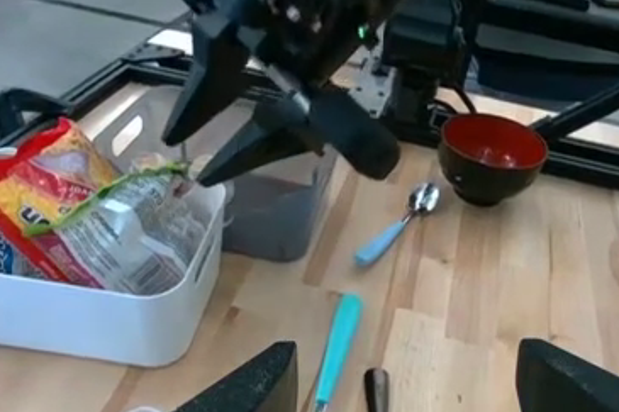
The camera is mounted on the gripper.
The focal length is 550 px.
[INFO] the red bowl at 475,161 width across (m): 0.102
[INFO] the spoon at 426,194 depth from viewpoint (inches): 23.1
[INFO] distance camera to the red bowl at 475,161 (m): 0.544
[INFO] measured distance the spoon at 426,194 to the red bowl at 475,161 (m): 0.066
